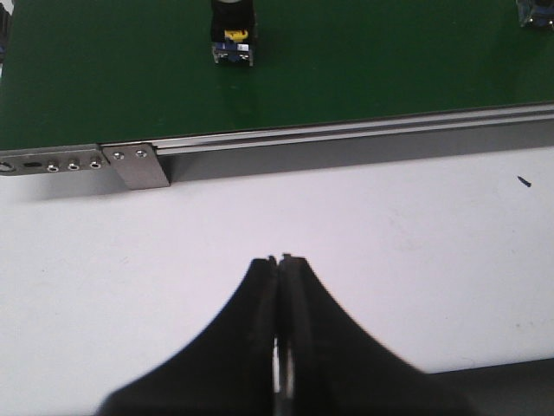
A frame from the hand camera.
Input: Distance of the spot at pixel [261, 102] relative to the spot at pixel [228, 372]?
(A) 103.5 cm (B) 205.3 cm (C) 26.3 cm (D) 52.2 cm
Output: C
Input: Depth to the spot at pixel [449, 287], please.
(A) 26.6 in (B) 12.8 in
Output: B
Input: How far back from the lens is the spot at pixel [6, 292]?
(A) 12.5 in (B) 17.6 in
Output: A
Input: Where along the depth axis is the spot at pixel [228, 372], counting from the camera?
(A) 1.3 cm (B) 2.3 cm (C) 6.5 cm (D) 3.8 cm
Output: C
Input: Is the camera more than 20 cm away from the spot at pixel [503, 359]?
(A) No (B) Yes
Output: B
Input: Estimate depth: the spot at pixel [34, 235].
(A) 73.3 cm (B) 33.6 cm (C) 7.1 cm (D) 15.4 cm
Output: B
